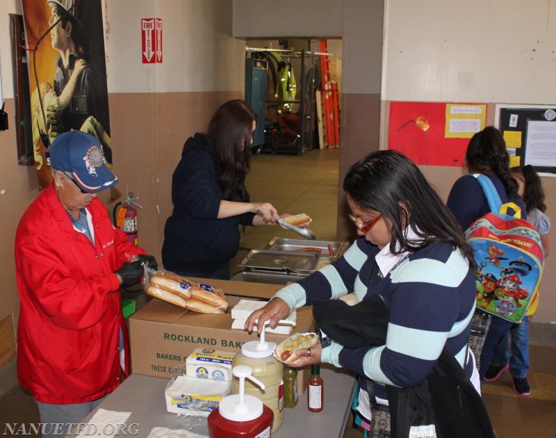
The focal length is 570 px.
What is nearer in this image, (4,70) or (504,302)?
(504,302)

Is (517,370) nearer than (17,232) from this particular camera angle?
No

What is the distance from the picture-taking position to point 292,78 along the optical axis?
14.1m

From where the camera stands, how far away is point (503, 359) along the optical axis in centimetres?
385

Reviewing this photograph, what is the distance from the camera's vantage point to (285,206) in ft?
28.5

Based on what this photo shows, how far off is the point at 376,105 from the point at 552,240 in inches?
86.5

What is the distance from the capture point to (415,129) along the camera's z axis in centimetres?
424

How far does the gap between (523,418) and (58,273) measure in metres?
2.88

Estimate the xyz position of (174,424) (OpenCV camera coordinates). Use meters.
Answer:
(-0.32, 0.63, 1.75)

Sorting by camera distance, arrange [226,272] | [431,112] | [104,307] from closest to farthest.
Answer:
1. [104,307]
2. [226,272]
3. [431,112]

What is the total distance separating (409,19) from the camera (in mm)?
4082

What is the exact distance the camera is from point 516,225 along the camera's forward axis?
8.61 ft

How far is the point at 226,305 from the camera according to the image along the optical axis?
6.69 feet

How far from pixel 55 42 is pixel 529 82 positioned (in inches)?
129

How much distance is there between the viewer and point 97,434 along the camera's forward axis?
171 centimetres

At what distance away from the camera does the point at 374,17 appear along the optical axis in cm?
558

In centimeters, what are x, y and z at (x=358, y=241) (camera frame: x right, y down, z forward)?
(30, 8, 209)

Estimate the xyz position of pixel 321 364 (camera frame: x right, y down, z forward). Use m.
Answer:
(0.17, 0.56, 2.16)

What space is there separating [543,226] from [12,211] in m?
3.35

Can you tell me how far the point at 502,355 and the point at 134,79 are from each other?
3.64 m

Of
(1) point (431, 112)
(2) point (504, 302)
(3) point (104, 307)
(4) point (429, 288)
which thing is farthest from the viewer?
(1) point (431, 112)

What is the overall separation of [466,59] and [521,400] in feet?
7.76
